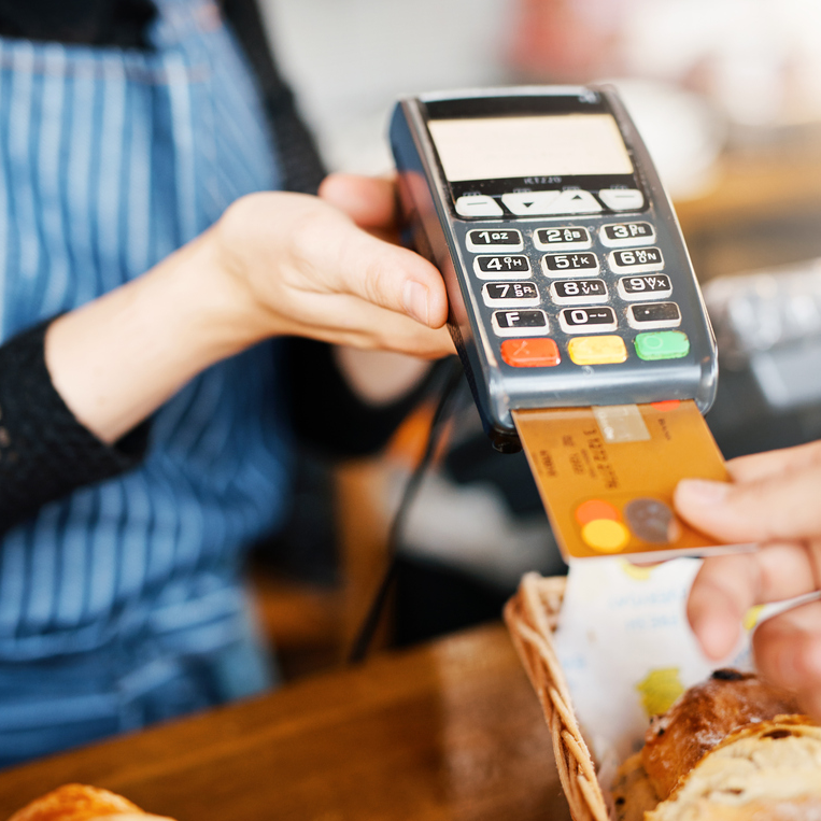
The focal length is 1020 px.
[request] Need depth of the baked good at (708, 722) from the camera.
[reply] 32.8 centimetres
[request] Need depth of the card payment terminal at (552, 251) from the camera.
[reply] 35.3 centimetres
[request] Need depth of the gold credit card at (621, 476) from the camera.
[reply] 29.6 centimetres
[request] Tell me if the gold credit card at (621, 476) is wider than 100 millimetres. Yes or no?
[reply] no
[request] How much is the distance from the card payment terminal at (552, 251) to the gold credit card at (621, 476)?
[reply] 9.5 centimetres
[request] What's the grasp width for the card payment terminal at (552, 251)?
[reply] 8.5 centimetres
